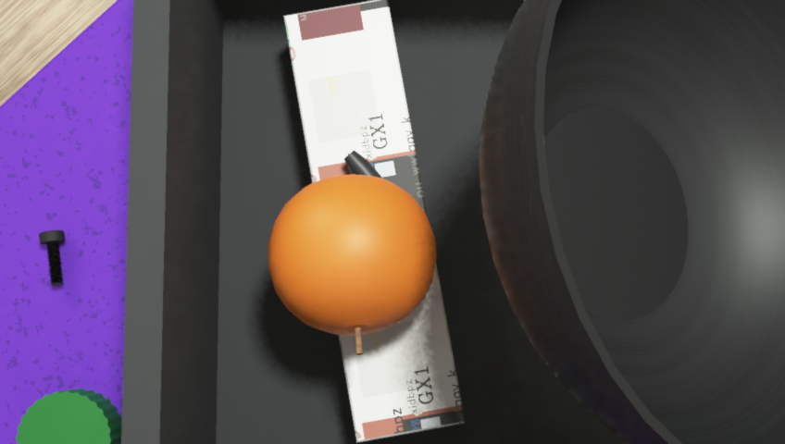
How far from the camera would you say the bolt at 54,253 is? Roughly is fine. 0.48 metres
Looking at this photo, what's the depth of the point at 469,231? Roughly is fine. 0.48 metres
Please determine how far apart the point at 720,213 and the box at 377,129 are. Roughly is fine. 0.15 metres
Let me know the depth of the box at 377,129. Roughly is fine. 0.45 metres
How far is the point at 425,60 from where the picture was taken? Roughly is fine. 0.49 metres
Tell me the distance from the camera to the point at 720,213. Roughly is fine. 0.40 metres
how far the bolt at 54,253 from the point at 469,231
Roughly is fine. 0.19 metres
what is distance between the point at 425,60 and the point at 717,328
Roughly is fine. 0.19 metres
